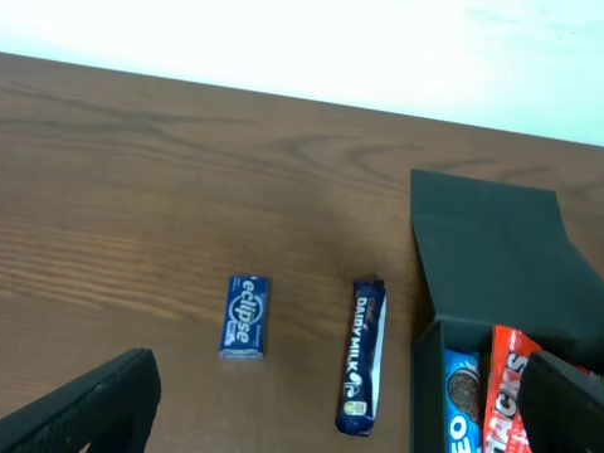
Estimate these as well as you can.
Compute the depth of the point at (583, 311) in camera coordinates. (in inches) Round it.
14 inches
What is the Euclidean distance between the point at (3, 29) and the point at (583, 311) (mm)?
799 millimeters
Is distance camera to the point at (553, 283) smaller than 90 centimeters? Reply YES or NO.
YES
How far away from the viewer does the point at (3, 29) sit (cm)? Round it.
60 centimeters
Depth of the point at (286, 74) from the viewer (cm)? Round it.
59 centimeters
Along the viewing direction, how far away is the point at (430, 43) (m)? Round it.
0.53 meters
